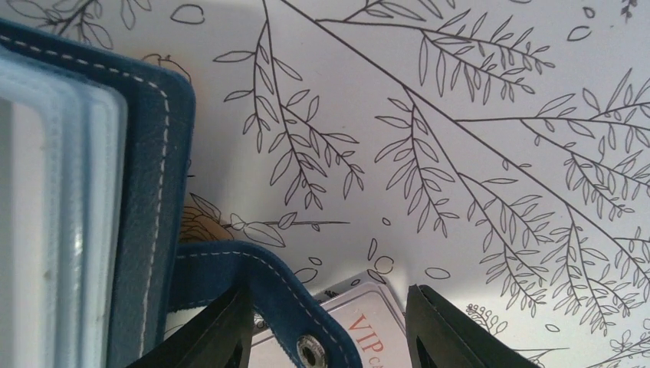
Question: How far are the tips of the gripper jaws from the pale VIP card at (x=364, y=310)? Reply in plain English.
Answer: About 0.009 m from the pale VIP card at (x=364, y=310).

